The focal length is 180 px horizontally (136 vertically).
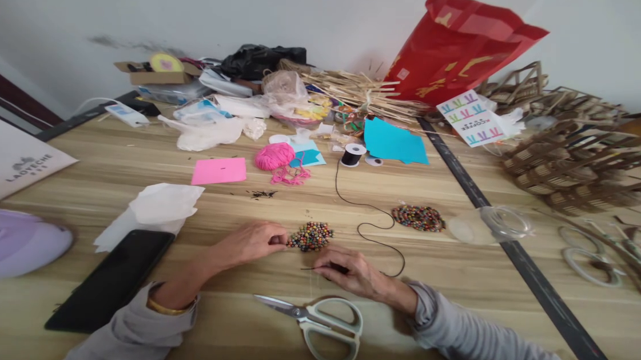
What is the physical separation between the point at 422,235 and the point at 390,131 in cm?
49.0

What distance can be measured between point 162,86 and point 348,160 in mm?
719

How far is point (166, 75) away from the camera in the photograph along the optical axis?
1.813 ft

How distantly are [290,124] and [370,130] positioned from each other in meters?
0.284

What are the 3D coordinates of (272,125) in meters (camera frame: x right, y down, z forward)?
(-0.173, -0.259, 0.630)

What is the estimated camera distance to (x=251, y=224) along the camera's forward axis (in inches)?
11.40

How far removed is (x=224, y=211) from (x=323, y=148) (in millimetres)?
362

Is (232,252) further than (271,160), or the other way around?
(271,160)

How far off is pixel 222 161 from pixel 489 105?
3.600 ft

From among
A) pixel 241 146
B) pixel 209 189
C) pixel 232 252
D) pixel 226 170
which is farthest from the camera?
pixel 241 146

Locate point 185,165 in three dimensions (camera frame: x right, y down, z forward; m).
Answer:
(-0.350, -0.049, 0.447)

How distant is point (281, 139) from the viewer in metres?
0.558

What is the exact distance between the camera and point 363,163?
546 mm

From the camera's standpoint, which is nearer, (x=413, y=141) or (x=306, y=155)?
(x=306, y=155)

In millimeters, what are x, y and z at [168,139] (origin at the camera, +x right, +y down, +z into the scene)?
(-441, -155, 499)

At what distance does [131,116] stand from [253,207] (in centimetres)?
54.9

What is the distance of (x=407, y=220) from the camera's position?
41.3cm

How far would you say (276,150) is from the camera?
1.451 feet

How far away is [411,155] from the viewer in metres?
0.618

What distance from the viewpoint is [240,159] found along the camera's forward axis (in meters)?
0.486

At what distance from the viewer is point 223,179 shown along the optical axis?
42.9 centimetres

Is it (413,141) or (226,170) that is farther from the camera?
(413,141)

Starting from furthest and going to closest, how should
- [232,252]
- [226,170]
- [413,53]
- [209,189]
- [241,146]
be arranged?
[413,53], [241,146], [226,170], [209,189], [232,252]
